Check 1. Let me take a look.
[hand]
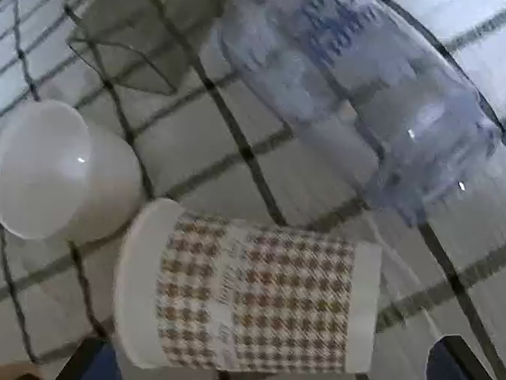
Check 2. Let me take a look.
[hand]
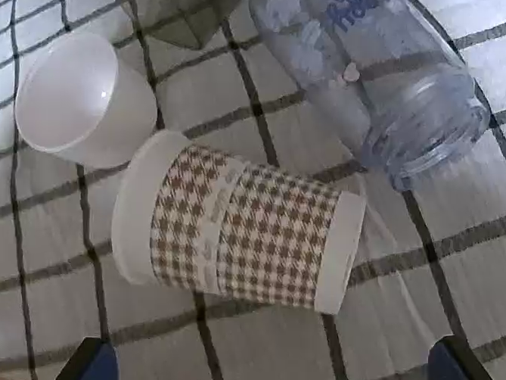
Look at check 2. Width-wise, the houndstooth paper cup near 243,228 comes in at 6cm.
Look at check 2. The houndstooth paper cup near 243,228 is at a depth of 17cm.
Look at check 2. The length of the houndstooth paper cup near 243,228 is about 9cm.
